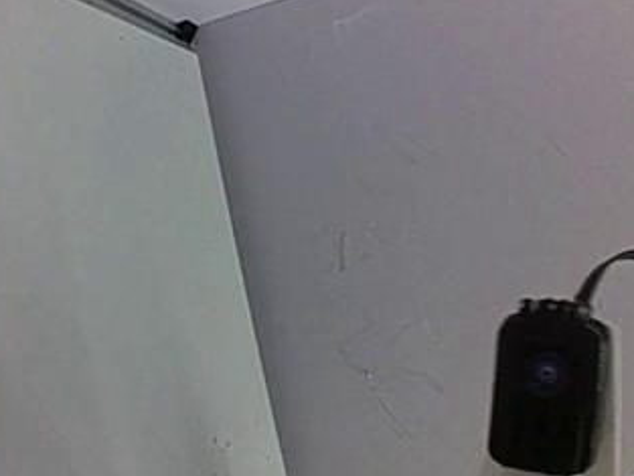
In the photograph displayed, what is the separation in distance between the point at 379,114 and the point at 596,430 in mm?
586

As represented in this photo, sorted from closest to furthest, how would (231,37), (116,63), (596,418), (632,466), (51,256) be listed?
(596,418) → (51,256) → (116,63) → (632,466) → (231,37)

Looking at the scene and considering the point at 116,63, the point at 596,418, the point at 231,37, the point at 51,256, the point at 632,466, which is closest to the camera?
the point at 596,418

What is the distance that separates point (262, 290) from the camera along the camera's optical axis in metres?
0.795

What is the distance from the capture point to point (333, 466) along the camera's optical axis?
2.578 feet

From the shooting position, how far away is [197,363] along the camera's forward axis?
0.620 metres

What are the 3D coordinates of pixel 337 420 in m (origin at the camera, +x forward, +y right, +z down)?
(0.783, 0.024, 0.212)

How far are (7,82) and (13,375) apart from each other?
197mm

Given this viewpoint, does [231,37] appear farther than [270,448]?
Yes

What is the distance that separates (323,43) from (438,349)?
1.215 ft

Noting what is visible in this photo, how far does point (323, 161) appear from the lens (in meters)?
0.777

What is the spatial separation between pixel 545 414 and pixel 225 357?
49.9cm

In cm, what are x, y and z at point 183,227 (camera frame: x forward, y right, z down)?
(65.3, -12.8, -0.9)

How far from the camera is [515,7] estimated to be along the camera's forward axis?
2.366 feet

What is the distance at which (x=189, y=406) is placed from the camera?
0.587 meters

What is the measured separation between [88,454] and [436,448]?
0.445m

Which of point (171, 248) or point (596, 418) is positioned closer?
point (596, 418)

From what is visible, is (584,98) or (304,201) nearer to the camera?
(584,98)

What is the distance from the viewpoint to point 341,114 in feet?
2.529

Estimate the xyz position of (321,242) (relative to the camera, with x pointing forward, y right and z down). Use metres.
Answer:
(0.781, 0.005, 0.005)

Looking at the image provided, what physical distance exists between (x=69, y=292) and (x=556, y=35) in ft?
1.867

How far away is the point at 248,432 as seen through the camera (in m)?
0.695

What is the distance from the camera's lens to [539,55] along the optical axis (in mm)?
717
